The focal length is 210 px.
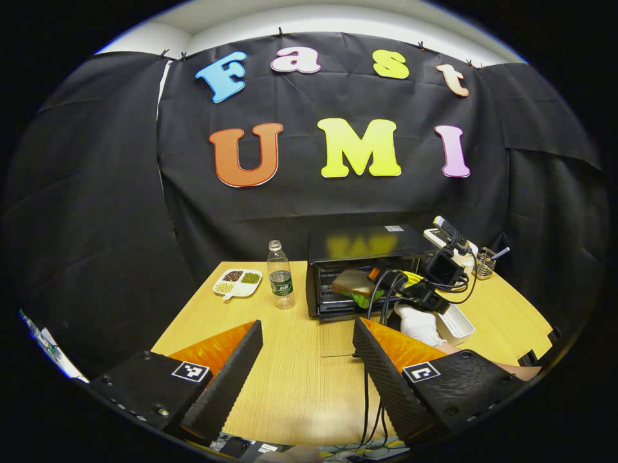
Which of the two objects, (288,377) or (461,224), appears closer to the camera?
(288,377)

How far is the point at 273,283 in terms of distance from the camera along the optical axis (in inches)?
20.79

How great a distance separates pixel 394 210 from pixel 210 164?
2.746 ft

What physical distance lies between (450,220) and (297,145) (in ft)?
2.71

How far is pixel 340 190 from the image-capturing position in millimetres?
836

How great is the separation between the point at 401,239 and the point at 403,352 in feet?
1.57

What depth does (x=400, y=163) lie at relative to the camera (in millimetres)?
804

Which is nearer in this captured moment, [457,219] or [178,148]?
[178,148]

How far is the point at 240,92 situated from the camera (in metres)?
0.67

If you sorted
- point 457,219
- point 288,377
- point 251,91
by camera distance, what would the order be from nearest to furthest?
point 288,377 < point 251,91 < point 457,219

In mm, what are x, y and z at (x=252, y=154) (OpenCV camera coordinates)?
(-238, -365, 781)

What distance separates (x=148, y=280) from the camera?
668mm

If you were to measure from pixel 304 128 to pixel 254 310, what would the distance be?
789mm

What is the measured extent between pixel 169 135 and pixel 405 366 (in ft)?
3.58

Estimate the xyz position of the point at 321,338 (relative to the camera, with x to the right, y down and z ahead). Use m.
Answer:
(0.030, 0.297, 0.439)

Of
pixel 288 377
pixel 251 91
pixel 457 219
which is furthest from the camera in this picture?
pixel 457 219

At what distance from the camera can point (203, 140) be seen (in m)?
0.73

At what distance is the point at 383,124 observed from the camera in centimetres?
74.5

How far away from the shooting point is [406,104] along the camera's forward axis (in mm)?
698

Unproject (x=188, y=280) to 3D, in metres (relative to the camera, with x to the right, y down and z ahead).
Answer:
(-0.621, 0.278, 0.897)

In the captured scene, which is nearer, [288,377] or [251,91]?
[288,377]

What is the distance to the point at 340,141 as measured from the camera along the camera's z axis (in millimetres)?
775

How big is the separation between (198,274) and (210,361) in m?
1.02
